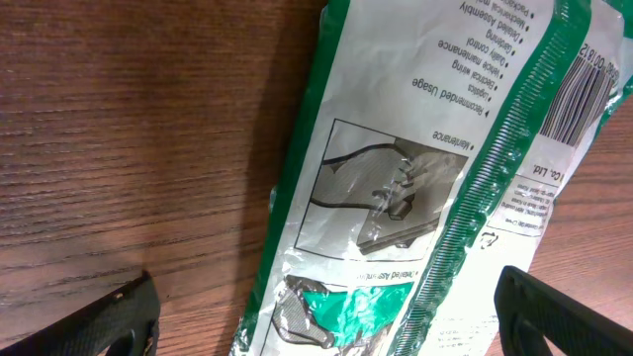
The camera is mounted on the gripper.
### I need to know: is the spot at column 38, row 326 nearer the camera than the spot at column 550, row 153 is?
yep

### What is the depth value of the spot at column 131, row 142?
~8.4 centimeters

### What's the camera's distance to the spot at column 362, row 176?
~9.1 centimeters

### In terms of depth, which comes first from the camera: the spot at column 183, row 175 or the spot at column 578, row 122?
the spot at column 183, row 175

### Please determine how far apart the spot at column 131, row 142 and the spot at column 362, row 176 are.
~6.3 centimeters

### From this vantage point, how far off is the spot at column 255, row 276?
~11.1 centimeters

